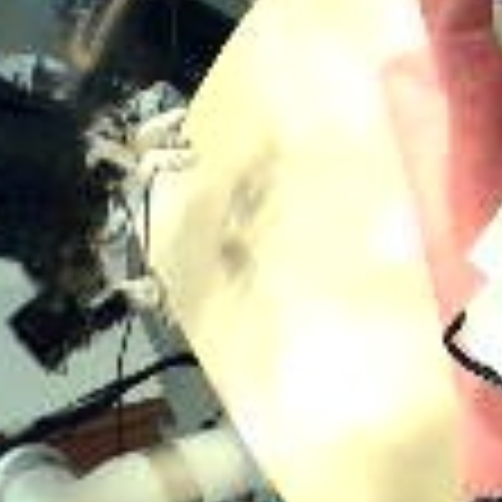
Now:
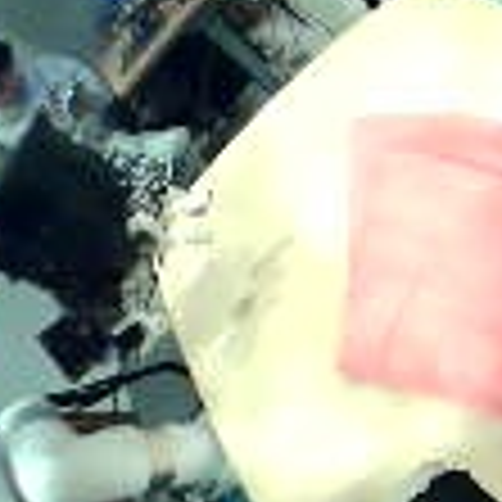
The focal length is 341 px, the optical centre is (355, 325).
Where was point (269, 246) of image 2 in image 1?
[265, 189]
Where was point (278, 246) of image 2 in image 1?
[276, 187]
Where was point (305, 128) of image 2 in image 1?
[288, 31]
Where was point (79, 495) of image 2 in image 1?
out of view
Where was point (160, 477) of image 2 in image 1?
out of view
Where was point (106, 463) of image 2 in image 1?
out of view
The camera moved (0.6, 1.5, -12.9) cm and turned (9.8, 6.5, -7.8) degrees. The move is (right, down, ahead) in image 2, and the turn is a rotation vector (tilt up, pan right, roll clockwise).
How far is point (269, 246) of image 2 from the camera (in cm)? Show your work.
Same point in image 1: (265, 189)
Lens distortion: too large to triangulate
Estimated depth ≈ 48.6 cm
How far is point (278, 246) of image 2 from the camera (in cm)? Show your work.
Same point in image 1: (276, 187)
Lens distortion: too large to triangulate
Estimated depth ≈ 47.8 cm
